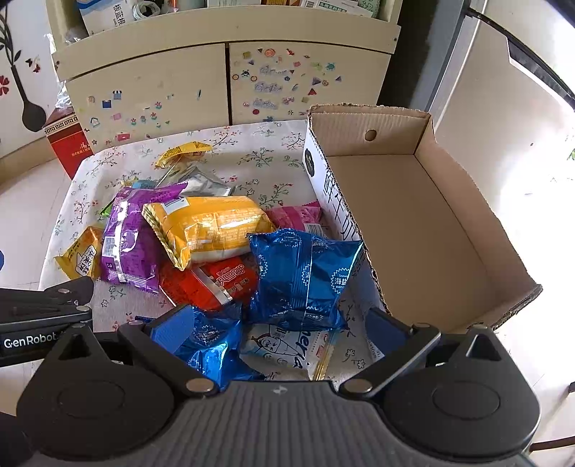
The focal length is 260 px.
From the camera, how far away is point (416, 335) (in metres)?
0.08

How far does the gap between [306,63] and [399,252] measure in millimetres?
306

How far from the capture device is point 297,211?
267 millimetres

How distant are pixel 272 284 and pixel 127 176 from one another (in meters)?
0.30

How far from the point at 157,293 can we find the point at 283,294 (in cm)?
13.7

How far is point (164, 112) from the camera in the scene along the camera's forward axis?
0.36 m

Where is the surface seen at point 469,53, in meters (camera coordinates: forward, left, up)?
(0.235, -0.277, 0.280)

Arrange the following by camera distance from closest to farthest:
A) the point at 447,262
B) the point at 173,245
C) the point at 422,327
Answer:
the point at 422,327 < the point at 173,245 < the point at 447,262

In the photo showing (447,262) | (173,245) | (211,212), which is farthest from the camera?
(447,262)

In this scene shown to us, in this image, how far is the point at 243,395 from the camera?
0.175ft

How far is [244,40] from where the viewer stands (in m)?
0.29

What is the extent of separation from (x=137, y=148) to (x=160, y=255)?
0.26m

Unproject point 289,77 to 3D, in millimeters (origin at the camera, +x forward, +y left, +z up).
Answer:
(356, -16, 261)

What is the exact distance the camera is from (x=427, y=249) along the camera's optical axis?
282 mm

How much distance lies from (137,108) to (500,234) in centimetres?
53.5

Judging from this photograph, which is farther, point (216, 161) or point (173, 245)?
point (216, 161)

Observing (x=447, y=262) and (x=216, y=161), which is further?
(x=216, y=161)

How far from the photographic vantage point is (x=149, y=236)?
21.8cm

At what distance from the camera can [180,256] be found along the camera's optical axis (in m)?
0.19

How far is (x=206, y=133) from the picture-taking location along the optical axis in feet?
1.29

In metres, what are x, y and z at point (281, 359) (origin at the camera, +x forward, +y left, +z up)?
(0.200, -0.002, -0.089)

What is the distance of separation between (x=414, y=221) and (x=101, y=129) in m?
0.50

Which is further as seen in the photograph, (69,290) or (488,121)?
(488,121)
